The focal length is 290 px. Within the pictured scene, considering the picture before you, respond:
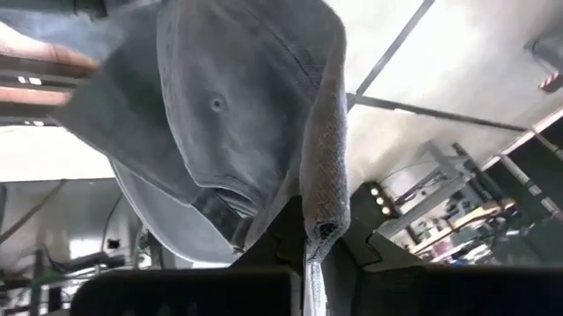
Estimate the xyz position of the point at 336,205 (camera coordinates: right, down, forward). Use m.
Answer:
(0.013, 0.012, 0.075)

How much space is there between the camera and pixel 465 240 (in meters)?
2.637

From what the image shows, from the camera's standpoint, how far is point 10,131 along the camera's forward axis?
0.963ft

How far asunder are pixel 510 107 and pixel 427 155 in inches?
34.22

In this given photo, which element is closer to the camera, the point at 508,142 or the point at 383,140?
the point at 383,140

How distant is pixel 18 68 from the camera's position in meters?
0.254

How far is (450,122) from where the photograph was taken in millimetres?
2506

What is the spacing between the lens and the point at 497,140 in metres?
3.276

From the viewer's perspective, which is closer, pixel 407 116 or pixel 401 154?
pixel 407 116

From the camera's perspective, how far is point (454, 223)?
2670 millimetres

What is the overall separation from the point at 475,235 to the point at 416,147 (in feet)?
3.232

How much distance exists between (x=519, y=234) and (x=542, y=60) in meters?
1.653

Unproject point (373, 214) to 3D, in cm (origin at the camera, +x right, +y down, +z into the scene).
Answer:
(89.8, 56.9, 291.6)

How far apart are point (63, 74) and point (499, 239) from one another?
344.4 cm

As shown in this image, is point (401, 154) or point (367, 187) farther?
point (367, 187)

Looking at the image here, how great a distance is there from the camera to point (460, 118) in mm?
2521

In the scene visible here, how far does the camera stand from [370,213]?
2.944 meters
